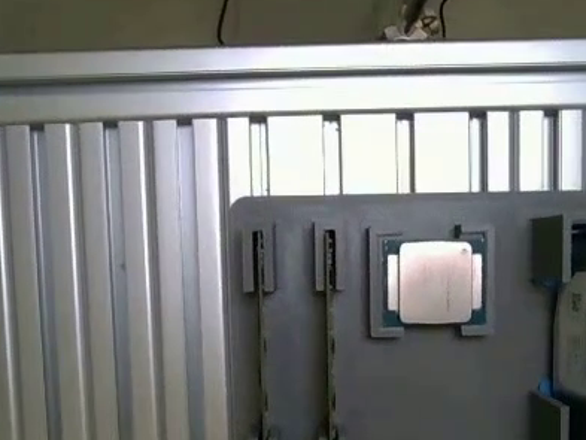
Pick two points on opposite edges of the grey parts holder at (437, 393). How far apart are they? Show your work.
True span: about 17.4 cm
Edges: (231, 350), (550, 360)
Apparent span = sqrt((550 - 231)^2 + (360 - 350)^2) = 319 px
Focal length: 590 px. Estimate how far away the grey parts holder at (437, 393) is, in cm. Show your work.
Depth = focal length * true span / apparent span = 590 * 17.4 / 319 = 32.2 cm
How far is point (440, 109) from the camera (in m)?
0.32
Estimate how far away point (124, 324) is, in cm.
32.7
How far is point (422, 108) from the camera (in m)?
0.32
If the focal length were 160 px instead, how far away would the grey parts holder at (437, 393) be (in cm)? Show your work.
Depth = focal length * true span / apparent span = 160 * 17.4 / 319 = 8.7 cm
